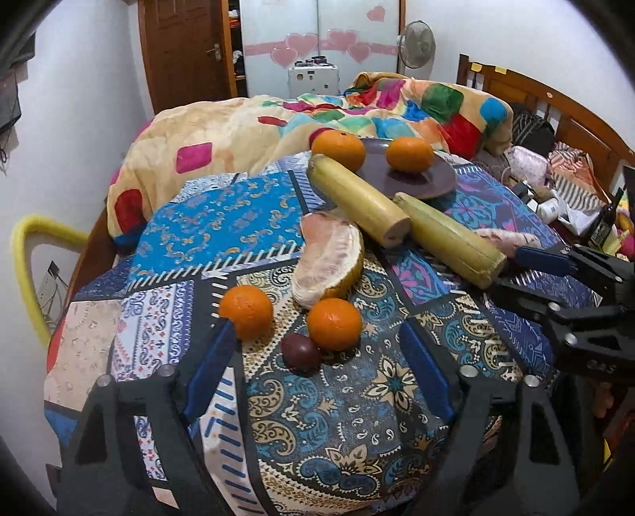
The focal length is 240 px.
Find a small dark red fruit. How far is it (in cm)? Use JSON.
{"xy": [301, 355], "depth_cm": 13.3}
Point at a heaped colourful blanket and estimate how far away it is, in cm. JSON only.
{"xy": [237, 135], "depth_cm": 50.5}
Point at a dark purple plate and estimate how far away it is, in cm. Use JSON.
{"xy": [437, 180], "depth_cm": 27.6}
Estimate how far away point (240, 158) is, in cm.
47.5
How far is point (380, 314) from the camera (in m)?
0.164
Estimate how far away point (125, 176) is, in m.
0.460
